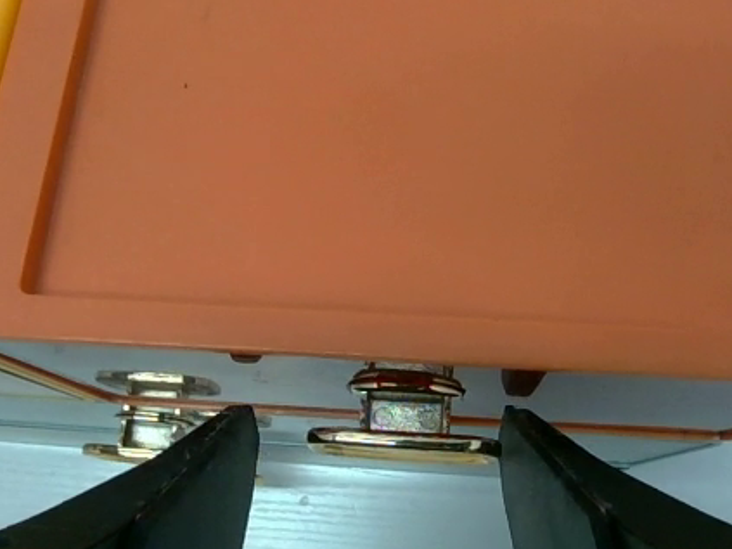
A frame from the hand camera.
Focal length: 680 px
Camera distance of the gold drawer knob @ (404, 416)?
around 0.131 metres
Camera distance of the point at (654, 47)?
around 0.129 metres
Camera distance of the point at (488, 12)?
around 0.135 metres
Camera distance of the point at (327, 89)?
around 0.131 metres
